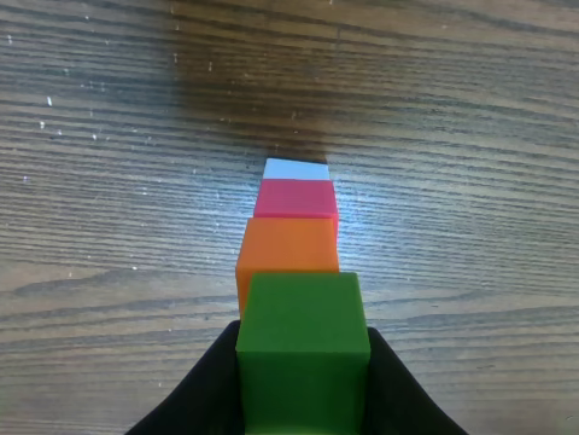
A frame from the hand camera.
When you look at this picture and think about how far things are from the camera, which would you say is nearer, the point at 23,231 or the point at 467,390?
a) the point at 467,390
b) the point at 23,231
b) the point at 23,231

Distance of the point at 574,215 from the lens?
a) 372 millimeters
b) 176 millimeters
c) 83 millimeters
b) 176 millimeters

Which of the point at 22,392 and the point at 398,186 is at the front, depth-wise?
a) the point at 22,392
b) the point at 398,186
b) the point at 398,186

Distance of the point at 569,279 from the lens?
a) 344 millimeters
b) 192 millimeters
c) 107 millimeters
d) 616 millimeters
b) 192 millimeters

From this vantage point, how far off is the point at 37,291?
a) 205 millimeters
b) 129 millimeters
a) 205 millimeters

